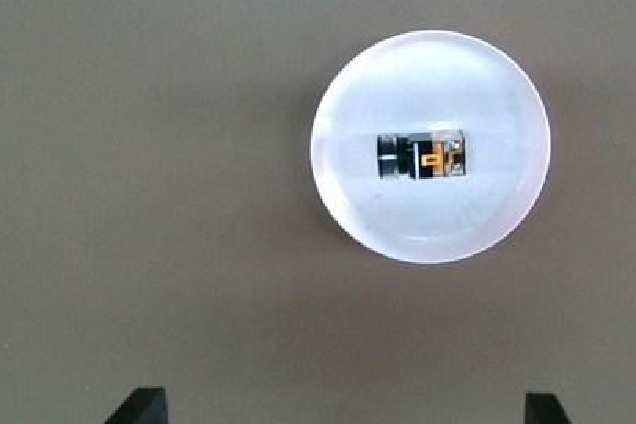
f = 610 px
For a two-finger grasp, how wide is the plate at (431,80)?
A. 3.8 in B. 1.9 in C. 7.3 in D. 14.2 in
C
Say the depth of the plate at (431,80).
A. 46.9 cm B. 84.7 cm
A
